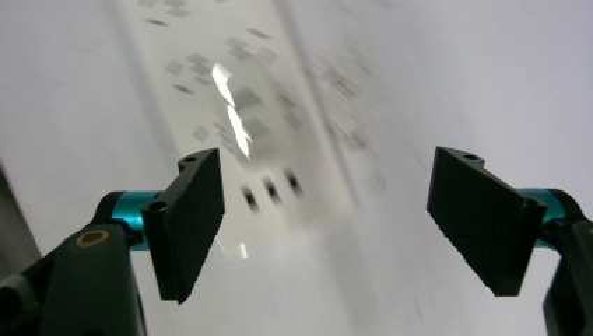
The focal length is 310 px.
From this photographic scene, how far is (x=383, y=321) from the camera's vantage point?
212 mm

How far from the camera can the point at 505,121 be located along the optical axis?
8.14 inches

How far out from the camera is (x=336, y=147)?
0.682 ft

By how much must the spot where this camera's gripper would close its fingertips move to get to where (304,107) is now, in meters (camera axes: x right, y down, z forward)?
(-0.004, -0.042, 0.068)

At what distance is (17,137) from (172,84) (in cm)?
12.8

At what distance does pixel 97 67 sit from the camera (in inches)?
8.19

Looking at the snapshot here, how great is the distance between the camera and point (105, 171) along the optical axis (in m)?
0.21

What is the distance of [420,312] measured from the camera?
21.2 centimetres

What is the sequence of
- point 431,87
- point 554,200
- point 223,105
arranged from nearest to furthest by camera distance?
1. point 554,200
2. point 223,105
3. point 431,87

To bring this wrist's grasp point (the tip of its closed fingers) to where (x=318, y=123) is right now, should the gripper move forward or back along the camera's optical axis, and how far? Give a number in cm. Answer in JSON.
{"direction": "forward", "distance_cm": 6.8}

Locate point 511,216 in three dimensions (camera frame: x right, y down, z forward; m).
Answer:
(0.052, 0.012, 0.073)

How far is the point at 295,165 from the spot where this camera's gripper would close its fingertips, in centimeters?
7.0

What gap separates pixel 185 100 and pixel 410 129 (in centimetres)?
14.7

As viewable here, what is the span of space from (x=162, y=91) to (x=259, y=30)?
68mm

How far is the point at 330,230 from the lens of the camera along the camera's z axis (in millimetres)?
210

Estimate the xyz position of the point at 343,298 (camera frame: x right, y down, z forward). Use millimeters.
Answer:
(33, 92, 212)

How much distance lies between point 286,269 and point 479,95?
0.585 feet

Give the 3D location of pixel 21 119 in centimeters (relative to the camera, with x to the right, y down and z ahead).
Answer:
(-19.1, -3.3, 21.0)

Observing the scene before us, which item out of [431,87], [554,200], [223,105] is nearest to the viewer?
[554,200]

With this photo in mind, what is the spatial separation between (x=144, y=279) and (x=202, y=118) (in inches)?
4.87

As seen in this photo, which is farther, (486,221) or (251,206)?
(251,206)

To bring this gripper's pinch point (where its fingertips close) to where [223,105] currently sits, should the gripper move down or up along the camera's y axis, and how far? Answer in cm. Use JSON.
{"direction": "up", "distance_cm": 4.3}

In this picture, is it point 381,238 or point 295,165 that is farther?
point 381,238

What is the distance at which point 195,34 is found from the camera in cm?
17.8

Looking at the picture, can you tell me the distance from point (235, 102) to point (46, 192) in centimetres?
15.3

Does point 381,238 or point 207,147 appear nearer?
point 207,147

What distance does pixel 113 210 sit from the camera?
7.7 centimetres
